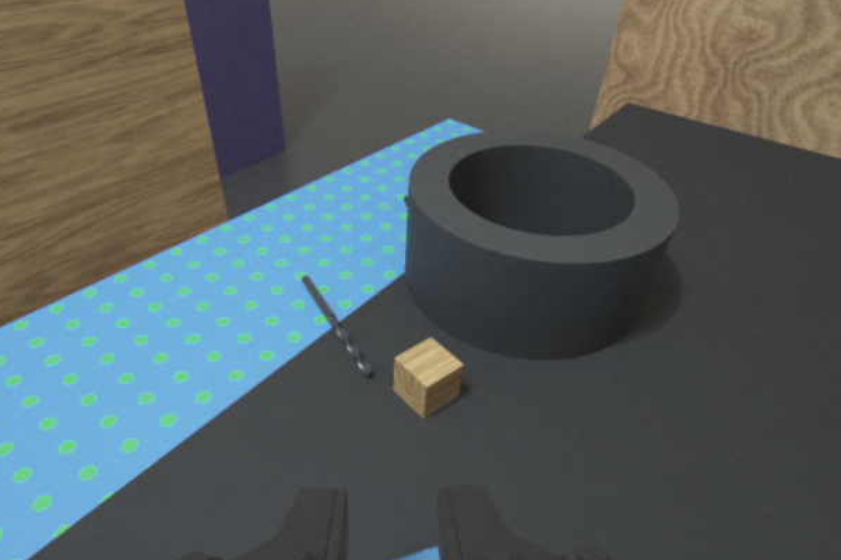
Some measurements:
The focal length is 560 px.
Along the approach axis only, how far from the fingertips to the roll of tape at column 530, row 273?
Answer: 0.091m
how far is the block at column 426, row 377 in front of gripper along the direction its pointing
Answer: 0.079m
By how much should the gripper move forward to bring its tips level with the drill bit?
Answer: 0.121m
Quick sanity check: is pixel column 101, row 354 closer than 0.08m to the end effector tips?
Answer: No
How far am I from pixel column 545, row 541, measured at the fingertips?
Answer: 0.074m
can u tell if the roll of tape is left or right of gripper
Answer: Right
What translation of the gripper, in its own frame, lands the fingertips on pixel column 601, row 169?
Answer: Right by 0.094m, up by 0.073m, forward by 0.154m
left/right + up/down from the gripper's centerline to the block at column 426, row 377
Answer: Right by 0.012m, up by 0.002m
